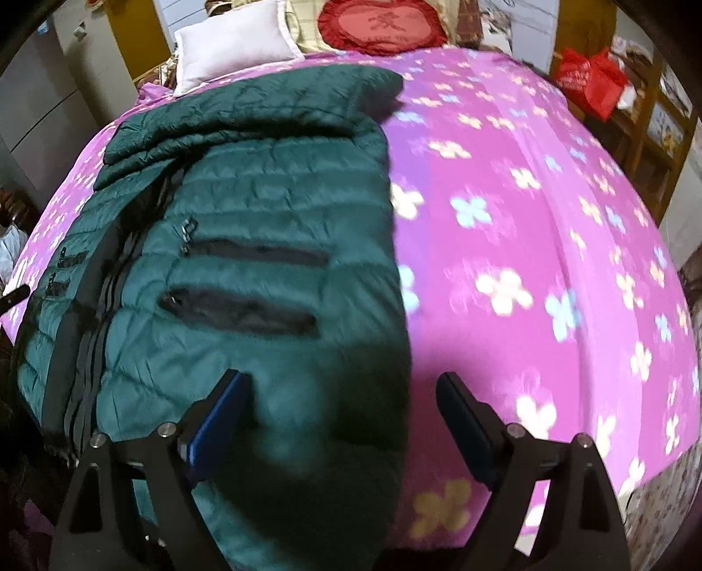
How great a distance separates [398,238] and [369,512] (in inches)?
6.83

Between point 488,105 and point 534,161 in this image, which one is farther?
point 488,105

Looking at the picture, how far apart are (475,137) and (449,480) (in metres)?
0.353

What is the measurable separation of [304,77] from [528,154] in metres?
0.298

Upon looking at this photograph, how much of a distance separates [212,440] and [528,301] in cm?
20.0

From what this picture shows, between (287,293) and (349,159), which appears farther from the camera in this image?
(349,159)

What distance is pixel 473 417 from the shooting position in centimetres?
7.6

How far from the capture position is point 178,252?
6.71 inches

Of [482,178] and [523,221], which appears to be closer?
[523,221]

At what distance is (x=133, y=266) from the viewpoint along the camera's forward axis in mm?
163

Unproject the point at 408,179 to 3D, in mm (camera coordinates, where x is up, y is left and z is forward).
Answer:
(98, -54, 232)

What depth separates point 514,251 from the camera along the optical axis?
186mm

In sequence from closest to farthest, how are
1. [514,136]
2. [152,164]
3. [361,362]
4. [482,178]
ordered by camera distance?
[361,362]
[482,178]
[152,164]
[514,136]

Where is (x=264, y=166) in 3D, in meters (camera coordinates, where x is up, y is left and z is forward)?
(0.106, 0.075, 0.215)

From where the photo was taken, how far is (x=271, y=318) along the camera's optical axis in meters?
0.138

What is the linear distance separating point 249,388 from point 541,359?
6.91 inches

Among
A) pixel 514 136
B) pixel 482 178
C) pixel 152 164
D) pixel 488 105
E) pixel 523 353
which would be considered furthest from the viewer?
pixel 488 105

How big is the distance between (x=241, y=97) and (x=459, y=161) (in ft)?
0.852

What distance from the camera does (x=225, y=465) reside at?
0.093m

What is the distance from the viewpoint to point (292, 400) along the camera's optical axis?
4.38 inches

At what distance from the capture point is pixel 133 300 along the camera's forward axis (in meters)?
0.149

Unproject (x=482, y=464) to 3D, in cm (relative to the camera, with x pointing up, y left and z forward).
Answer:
(-5.3, -4.1, 6.2)

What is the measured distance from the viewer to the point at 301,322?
5.40 inches
